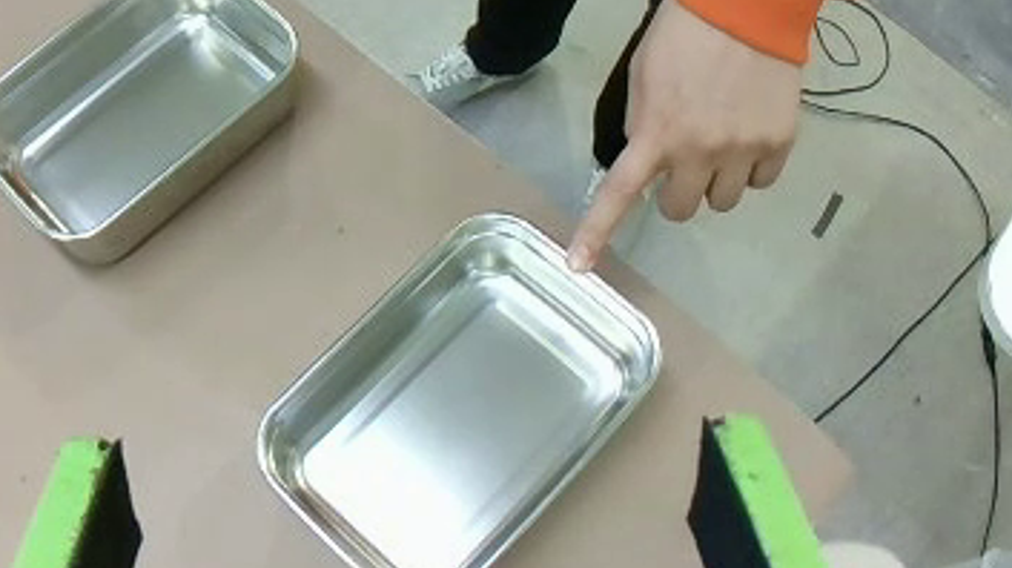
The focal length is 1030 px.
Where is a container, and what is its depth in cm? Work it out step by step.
Location: (460, 423)
Edges: (327, 541), (592, 275)
Apparent size = sqrt((592 - 327)^2 + (541 - 275)^2) = 375 px
Actual size ≈ 18.8 cm
Distance from the camera = focal length * actual size / apparent size = 1030 * 18.8 / 375 = 51.6 cm
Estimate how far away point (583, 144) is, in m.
1.647
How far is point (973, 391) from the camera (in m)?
1.385
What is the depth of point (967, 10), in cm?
172.5
